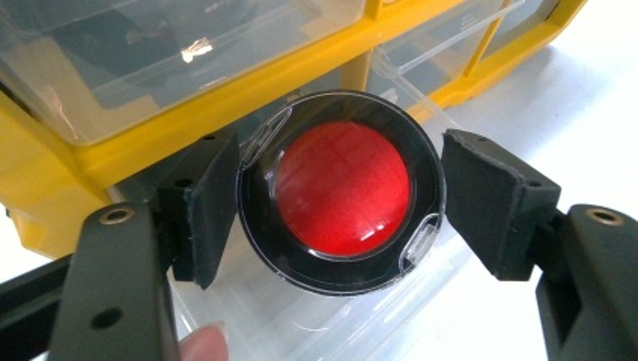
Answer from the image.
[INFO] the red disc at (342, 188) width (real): 3.7 cm
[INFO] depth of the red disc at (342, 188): 9.1 cm
